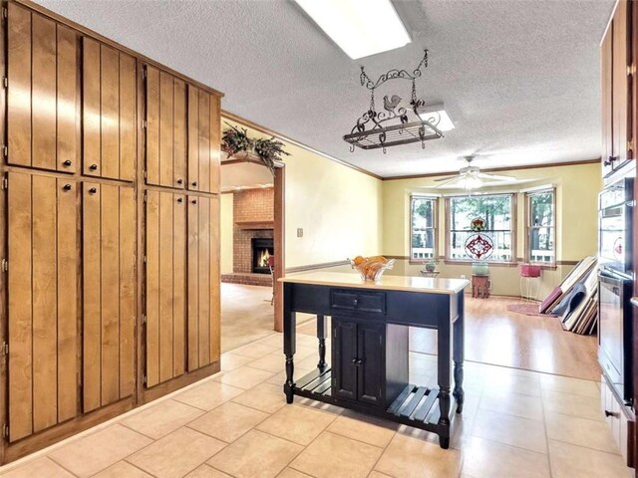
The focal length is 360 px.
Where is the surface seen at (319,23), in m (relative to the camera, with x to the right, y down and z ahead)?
(0.00, -1.23, 2.06)

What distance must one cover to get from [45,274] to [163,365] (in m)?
1.08

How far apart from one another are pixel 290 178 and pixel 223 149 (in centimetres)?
122

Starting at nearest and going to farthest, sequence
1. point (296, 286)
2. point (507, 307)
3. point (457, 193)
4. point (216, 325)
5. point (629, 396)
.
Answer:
1. point (629, 396)
2. point (296, 286)
3. point (216, 325)
4. point (507, 307)
5. point (457, 193)

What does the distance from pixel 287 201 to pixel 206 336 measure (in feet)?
7.09

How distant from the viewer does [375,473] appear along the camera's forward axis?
6.05 feet

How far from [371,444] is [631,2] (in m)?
2.63

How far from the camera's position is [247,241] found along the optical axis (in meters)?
9.62

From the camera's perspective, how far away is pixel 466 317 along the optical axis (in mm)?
5379

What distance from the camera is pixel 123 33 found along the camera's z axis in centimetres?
231

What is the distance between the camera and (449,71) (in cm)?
280

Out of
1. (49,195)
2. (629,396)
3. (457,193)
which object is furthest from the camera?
(457,193)

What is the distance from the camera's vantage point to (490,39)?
2.36 meters

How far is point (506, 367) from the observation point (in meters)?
3.33

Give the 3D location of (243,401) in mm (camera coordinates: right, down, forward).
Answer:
(-553, 1198, 2654)

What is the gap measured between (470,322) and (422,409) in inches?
124

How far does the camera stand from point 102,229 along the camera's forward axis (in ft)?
7.73

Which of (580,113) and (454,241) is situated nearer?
(580,113)

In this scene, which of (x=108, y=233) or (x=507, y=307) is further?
(x=507, y=307)

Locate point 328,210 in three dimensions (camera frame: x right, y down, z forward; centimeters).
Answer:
(15, -45, 572)

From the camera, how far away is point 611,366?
201cm

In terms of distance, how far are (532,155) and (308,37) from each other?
4798 mm

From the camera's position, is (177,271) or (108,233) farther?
(177,271)
